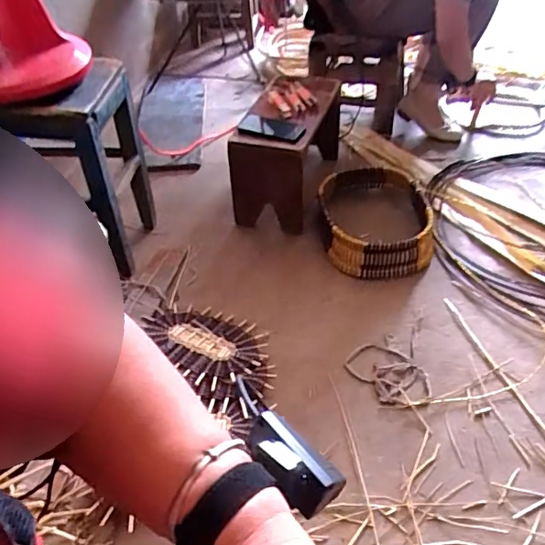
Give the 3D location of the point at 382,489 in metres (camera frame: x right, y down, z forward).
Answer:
(0.197, 0.391, 0.913)

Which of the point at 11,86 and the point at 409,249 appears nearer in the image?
the point at 11,86

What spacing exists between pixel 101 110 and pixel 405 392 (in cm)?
86.5

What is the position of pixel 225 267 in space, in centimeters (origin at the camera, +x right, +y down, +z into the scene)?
(-12.5, -1.1, 142.1)

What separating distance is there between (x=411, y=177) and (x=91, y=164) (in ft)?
2.918

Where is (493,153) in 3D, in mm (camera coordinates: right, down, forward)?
(731, -390, 1764)

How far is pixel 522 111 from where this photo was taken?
1.901 meters

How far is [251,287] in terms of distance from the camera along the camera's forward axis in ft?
4.354

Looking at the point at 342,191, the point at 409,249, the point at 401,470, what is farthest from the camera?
the point at 342,191

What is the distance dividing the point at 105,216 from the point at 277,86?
2.018 feet

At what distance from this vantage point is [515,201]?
1.529 m

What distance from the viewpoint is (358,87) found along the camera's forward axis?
194.6cm

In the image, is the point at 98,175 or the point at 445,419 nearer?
the point at 445,419

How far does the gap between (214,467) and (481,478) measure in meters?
0.798

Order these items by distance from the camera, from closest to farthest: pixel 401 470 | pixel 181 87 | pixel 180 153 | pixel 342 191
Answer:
pixel 401 470 → pixel 342 191 → pixel 180 153 → pixel 181 87

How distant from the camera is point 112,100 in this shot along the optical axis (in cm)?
118.5

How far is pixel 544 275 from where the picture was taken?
130.0 cm

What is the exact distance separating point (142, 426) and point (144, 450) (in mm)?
14

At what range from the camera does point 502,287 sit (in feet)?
4.255

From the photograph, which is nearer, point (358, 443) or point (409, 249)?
point (358, 443)

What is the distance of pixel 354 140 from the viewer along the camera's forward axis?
6.093ft

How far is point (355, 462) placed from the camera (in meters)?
0.960

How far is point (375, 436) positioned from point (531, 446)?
11.80 inches
